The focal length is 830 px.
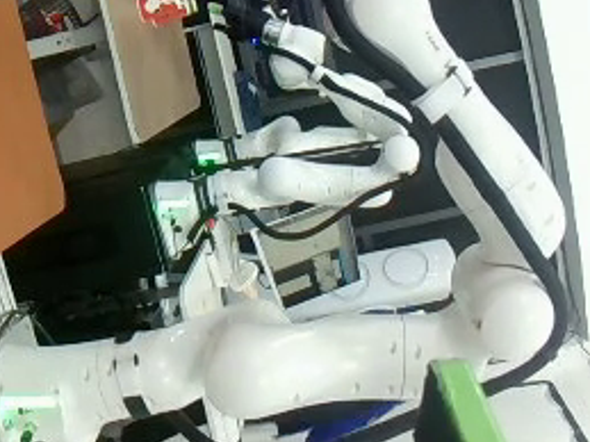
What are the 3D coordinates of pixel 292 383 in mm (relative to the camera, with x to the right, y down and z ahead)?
(0, 185, 930)

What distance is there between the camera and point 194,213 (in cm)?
218.8

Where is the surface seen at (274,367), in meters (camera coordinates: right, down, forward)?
(-0.021, 0.166, 0.924)

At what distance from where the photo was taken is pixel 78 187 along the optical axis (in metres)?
2.05

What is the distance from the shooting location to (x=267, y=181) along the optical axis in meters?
2.08

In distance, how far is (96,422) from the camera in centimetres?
103.6

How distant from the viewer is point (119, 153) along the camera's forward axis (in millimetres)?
2196

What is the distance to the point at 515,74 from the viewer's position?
3821mm

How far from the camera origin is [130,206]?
2023mm

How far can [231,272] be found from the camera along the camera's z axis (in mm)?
2462

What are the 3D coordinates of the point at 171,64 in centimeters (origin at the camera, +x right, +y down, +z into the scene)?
(-38.9, -49.7, 258.0)

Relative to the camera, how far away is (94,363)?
3.306ft
